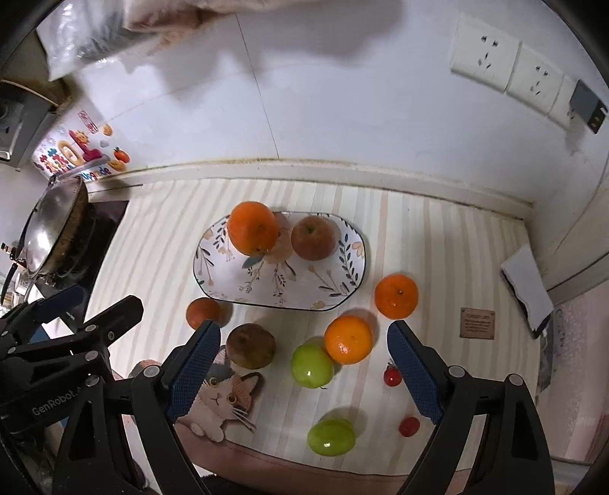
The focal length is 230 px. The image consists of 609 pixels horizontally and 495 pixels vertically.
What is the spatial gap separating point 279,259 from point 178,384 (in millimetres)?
312

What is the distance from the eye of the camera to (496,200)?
339 millimetres

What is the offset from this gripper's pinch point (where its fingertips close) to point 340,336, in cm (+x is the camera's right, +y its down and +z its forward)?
(4.5, 5.8, 14.7)

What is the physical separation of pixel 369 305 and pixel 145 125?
0.553 meters

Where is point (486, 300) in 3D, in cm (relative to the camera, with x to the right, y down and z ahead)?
(30.8, 7.1, 30.1)

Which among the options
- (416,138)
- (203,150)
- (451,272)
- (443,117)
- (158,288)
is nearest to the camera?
(443,117)

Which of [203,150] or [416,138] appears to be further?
[203,150]

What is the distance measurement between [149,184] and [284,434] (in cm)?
66.0

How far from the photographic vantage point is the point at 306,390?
0.962 ft

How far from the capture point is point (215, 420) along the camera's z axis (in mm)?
283

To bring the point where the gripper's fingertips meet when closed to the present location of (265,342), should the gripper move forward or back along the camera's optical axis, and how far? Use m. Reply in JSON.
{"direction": "forward", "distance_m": 0.159}

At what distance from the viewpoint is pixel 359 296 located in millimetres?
340

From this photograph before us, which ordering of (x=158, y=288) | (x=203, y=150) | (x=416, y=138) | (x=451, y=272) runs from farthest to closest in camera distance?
(x=203, y=150) > (x=158, y=288) > (x=451, y=272) > (x=416, y=138)

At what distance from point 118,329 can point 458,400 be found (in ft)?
0.531

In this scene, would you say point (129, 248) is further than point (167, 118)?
Yes

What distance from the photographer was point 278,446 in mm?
259

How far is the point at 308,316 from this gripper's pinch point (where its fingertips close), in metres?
0.215

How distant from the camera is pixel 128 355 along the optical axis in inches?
13.41

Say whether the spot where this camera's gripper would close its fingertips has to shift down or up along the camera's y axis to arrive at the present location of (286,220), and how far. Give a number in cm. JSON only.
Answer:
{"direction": "up", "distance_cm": 10.0}

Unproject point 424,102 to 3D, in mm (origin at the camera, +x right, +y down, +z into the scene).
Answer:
(169, -217, 242)

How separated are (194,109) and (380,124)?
31.4cm

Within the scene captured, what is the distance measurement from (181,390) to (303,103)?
36.3cm

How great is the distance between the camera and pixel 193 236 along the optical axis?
42.9cm

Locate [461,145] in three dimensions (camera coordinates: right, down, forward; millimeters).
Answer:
(254, -182, 281)

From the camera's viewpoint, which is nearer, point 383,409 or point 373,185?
point 383,409

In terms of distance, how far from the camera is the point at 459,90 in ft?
0.653

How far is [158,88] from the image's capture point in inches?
10.68
